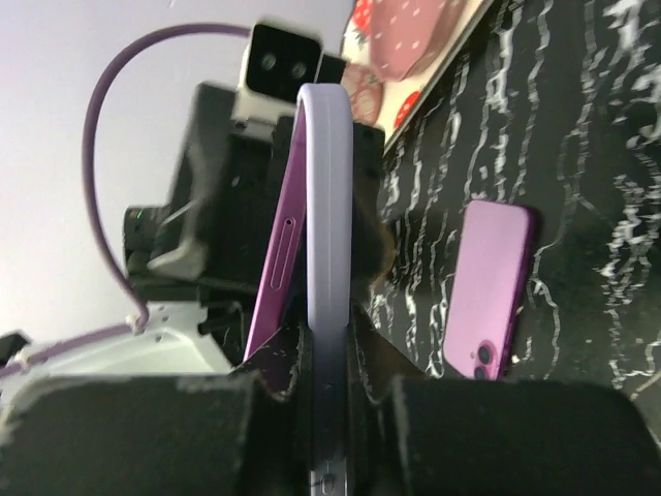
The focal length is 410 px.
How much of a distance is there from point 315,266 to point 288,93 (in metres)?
0.149

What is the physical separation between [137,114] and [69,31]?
13.7cm

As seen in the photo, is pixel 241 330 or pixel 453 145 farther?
pixel 453 145

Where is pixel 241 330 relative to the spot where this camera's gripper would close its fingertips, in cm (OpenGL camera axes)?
(-6.8, -3.9, -15.5)

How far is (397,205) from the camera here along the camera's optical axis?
18.95 inches

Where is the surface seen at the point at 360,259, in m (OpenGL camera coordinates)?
(0.010, -0.003, -0.160)

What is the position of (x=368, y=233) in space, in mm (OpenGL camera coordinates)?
(13, 8, -160)

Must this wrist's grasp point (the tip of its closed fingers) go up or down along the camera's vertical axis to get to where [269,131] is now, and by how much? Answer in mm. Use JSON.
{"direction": "up", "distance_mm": 83}

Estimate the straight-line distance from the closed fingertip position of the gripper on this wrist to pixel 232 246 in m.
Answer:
0.072

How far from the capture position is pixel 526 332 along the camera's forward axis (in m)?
0.286

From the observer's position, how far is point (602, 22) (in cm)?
23.6

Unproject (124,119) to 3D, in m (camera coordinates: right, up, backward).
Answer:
(-0.331, 0.209, -0.632)

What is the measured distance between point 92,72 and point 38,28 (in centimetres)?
8.1

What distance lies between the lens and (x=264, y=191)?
20.7 centimetres

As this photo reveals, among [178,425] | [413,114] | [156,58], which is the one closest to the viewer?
[178,425]

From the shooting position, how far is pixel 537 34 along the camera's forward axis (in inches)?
11.08

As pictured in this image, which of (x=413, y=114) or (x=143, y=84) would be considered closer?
(x=413, y=114)

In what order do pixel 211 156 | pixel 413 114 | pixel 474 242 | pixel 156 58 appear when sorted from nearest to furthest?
pixel 211 156
pixel 474 242
pixel 413 114
pixel 156 58

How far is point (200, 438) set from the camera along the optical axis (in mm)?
32

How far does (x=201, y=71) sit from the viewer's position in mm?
645

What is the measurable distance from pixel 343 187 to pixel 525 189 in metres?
0.233

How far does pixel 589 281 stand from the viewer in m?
0.240

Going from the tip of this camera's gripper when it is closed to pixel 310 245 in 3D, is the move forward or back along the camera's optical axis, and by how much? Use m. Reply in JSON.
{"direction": "back", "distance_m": 0.045}

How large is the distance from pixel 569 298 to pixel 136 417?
0.275 m

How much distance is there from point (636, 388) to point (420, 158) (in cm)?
28.7

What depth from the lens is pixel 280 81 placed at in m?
0.220
